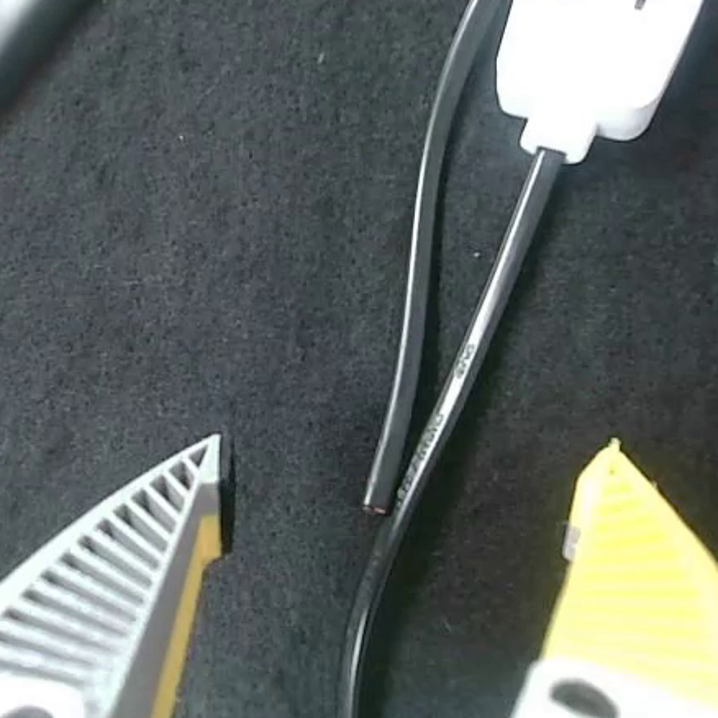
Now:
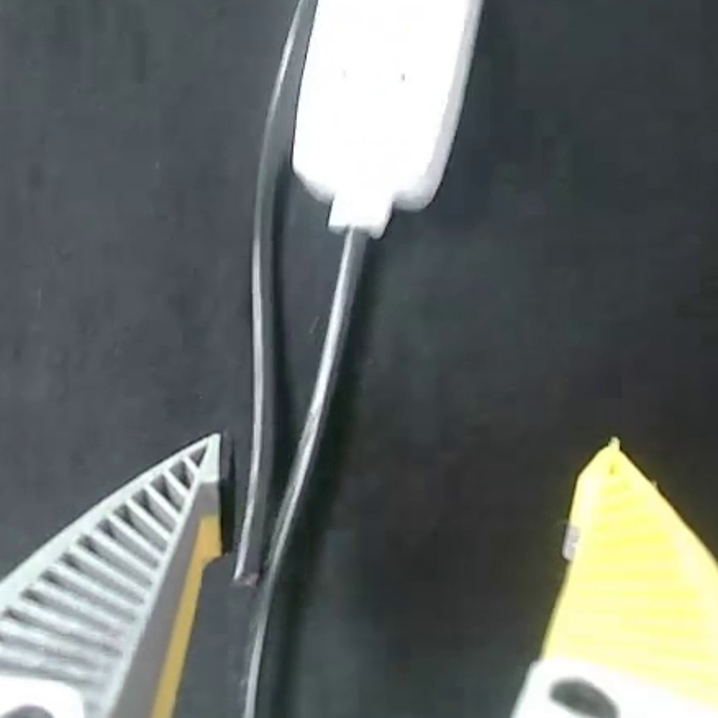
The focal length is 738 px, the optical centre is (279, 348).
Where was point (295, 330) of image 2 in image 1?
[456, 258]
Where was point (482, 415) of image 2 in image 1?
[661, 380]
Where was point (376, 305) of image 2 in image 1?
[554, 243]
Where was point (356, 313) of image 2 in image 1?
[530, 250]
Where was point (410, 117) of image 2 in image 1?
[646, 32]
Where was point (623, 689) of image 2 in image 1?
on the gripper
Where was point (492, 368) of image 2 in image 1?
[681, 330]
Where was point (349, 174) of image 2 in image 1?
[556, 91]
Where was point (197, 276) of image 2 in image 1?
[351, 185]
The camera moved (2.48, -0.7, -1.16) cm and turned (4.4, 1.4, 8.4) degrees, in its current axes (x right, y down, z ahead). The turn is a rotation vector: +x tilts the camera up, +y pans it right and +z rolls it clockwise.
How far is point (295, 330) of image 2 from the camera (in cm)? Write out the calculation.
Match in image 1: (456, 258)
Lens distortion: small
Corrected for the turn = (456, 258) rotated by (-4.4, -1.4, -8.4) degrees = (425, 292)
Parallax in x = 425 - 295 = 130 px
Pixels from centre = 425 - 279 = 146 px
Depth = (focal length * move right - pixels from centre * move ahead) / parallax = (738 * 2.48 - 146 * (-1.16)) / 130 = (1830.24 - (-169.36)) / 130 = 1999.6 / 130 = 15.4 cm
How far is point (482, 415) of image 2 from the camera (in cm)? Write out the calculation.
Match in image 1: (661, 380)
Lens distortion: small
Corrected for the turn = (661, 380) rotated by (-4.4, -1.4, -8.4) degrees = (644, 382)
Parallax in x = 644 - 482 = 162 px
Pixels from centre = 644 - 279 = 365 px
Depth = (focal length * move right - pixels from centre * move ahead) / parallax = (738 * 2.48 - 365 * (-1.16)) / 162 = (1830.24 - (-423.4)) / 162 = 2253.64 / 162 = 13.9 cm
